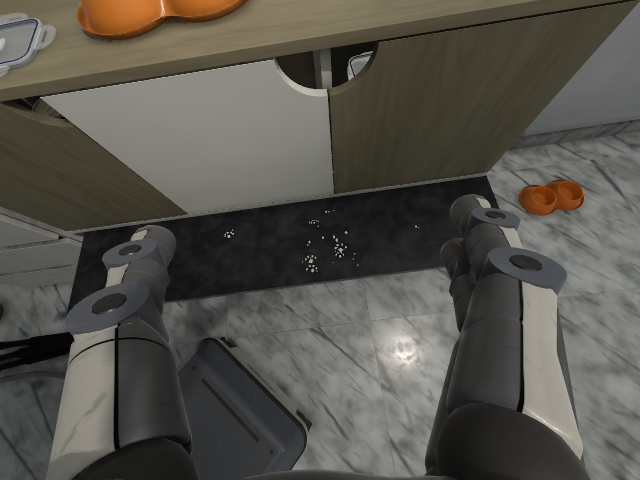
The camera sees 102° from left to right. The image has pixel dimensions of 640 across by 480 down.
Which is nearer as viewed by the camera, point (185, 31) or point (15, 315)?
point (185, 31)

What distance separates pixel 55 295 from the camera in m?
1.22

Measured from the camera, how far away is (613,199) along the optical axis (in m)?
1.16

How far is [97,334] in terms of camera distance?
0.212 ft

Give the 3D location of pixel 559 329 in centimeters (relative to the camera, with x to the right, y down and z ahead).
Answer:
(5.5, 2.1, 6.0)

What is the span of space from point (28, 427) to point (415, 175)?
1.72 metres

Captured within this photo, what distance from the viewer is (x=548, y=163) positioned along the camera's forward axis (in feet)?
4.08

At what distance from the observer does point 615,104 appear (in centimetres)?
108.4

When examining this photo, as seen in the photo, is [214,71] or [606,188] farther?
[606,188]

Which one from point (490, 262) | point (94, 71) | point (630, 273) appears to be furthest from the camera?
point (630, 273)

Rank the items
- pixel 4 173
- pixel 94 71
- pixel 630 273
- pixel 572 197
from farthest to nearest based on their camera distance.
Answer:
pixel 572 197 → pixel 630 273 → pixel 4 173 → pixel 94 71

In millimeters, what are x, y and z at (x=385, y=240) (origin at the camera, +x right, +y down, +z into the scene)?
(173, 1, 690)

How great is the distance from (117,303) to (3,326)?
181.9 centimetres

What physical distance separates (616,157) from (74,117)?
196.5 centimetres

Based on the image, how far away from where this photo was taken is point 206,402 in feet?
2.56

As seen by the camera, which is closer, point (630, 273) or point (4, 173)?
point (4, 173)

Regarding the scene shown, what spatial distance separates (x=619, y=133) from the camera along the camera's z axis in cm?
125.4

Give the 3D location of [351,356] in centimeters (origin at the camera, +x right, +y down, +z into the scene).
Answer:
(12.4, 45.9, 102.8)

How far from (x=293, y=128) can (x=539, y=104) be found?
18.62 inches

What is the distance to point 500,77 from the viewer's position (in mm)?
434

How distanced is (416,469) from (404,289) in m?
0.61

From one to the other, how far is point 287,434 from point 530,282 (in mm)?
909

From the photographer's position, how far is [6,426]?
1.04m
